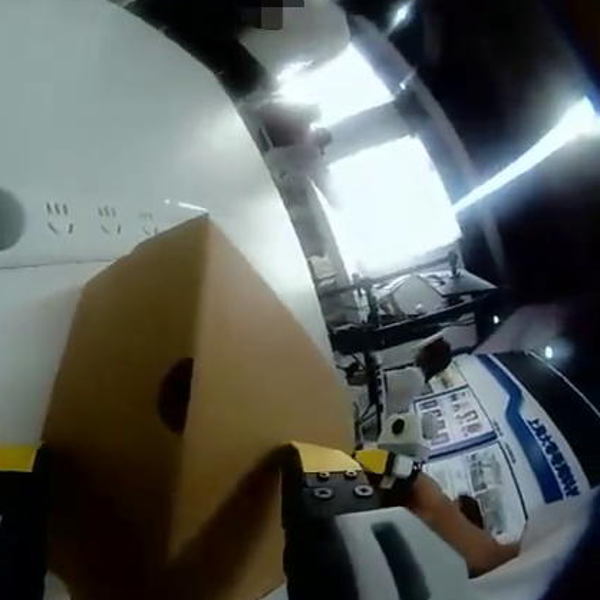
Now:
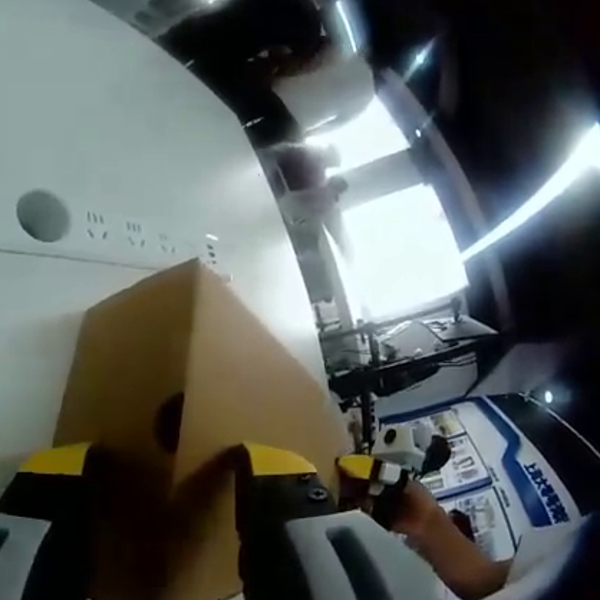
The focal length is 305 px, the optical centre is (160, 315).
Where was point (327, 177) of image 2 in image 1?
[312, 131]
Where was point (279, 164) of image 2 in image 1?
[262, 122]
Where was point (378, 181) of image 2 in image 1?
[363, 133]
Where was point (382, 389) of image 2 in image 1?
[384, 346]
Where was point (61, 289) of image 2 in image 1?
[22, 305]
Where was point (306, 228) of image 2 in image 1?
[293, 183]
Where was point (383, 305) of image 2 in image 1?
[378, 258]
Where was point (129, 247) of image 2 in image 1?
[104, 236]
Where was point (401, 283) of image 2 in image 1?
[394, 235]
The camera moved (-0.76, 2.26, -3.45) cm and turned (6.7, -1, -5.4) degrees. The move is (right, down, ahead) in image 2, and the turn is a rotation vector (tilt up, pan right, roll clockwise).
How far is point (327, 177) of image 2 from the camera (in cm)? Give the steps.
Match in image 1: (312, 131)
Lens distortion: too large to triangulate
Depth by eye ≈ 239.6 cm
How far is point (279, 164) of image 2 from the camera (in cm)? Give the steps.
Match in image 1: (262, 122)
Lens distortion: too large to triangulate
Depth by eye ≈ 249.2 cm
